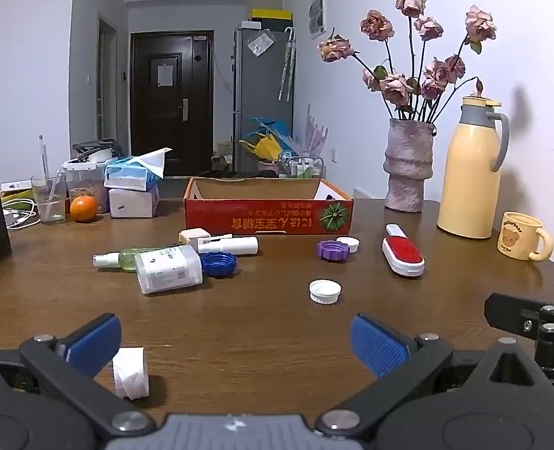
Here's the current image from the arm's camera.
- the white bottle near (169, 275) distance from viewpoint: 449 millimetres
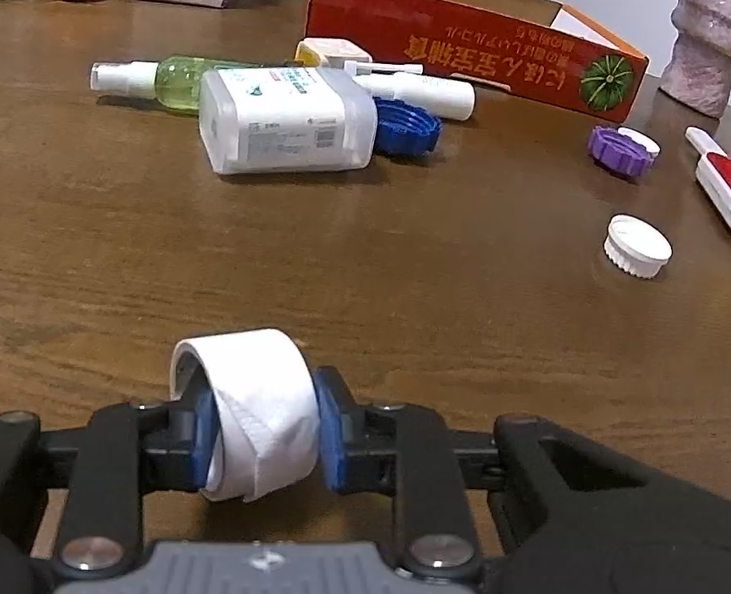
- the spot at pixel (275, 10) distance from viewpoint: 586 millimetres
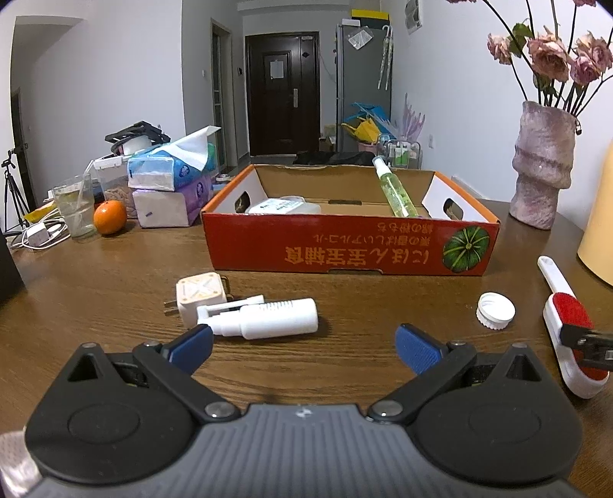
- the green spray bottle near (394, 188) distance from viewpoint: 415 millimetres
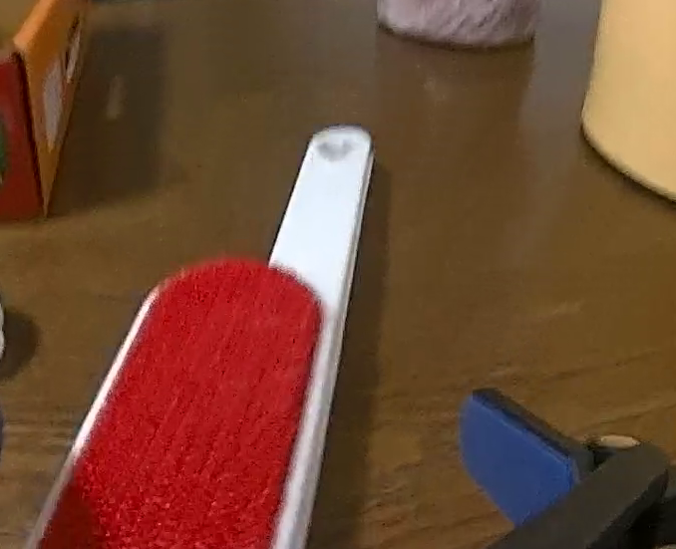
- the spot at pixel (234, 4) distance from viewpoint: 501 millimetres
